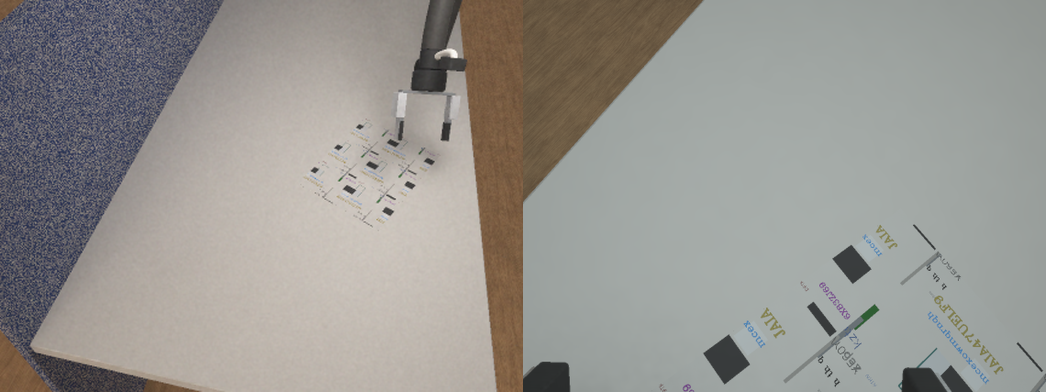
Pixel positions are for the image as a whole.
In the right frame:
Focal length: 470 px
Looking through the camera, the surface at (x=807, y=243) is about 30.4 cm away.
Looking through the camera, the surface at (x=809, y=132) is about 34.6 cm away.
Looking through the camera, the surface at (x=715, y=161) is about 31.7 cm away.
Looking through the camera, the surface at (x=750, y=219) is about 30.2 cm away.
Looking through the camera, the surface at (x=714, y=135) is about 32.6 cm away.
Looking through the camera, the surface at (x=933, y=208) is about 34.0 cm away.
